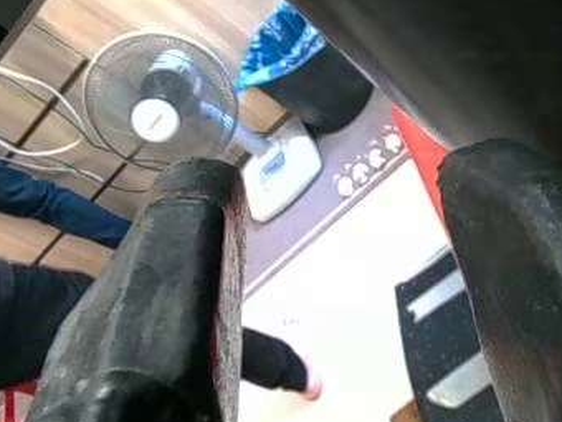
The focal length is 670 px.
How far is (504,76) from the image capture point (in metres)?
0.310

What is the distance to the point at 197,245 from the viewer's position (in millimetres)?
68

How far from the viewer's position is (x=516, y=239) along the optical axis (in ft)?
0.234

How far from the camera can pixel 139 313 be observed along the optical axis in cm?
6.2

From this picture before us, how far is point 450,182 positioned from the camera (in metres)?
0.095

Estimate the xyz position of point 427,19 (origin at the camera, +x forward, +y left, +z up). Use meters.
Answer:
(0.290, -0.065, 0.085)

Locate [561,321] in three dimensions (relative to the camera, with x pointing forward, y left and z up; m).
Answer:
(0.062, -0.027, -0.010)

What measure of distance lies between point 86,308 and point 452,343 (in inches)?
33.86

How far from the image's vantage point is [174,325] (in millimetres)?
61

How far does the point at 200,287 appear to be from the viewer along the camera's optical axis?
0.212 ft

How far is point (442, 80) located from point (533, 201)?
0.279m

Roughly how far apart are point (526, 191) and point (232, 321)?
0.114ft

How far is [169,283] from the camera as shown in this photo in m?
0.064

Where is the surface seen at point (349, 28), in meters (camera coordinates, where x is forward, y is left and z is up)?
(0.332, -0.035, 0.092)

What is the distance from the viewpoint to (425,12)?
0.938ft

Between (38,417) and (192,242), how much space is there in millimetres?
21
